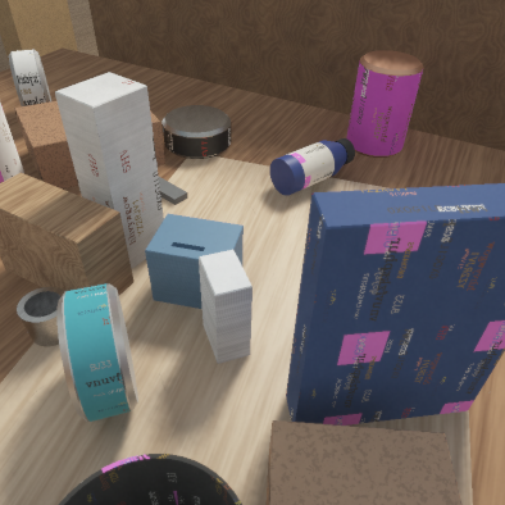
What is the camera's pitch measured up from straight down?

About 49 deg

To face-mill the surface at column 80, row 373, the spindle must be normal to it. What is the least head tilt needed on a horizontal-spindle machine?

About 36 deg

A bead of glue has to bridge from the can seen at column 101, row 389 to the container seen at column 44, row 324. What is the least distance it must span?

About 0.018m

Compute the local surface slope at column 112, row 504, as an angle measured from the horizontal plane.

About 89 deg

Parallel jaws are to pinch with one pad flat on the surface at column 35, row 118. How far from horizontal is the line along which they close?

About 90 deg

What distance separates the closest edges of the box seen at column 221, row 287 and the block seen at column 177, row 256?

About 0.005m

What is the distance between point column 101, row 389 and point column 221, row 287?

About 0.095m

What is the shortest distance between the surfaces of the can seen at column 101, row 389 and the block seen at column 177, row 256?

About 0.045m

